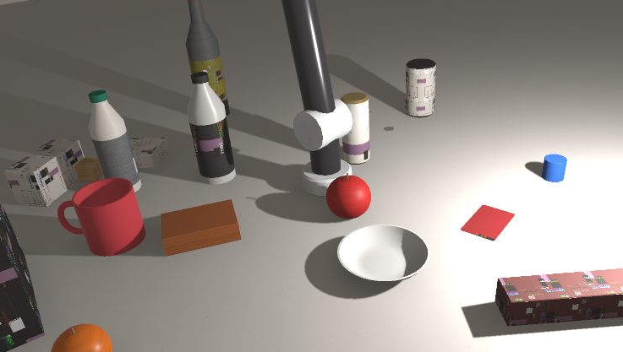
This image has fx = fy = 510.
* **distance from camera to the box at x=46, y=173:** 94.5 cm.
* **the bottle at x=112, y=141 camera range:** 91.3 cm.
* **nearest pick (the spot at pixel x=12, y=270, the bowl at x=383, y=253):** The spot at pixel x=12, y=270.
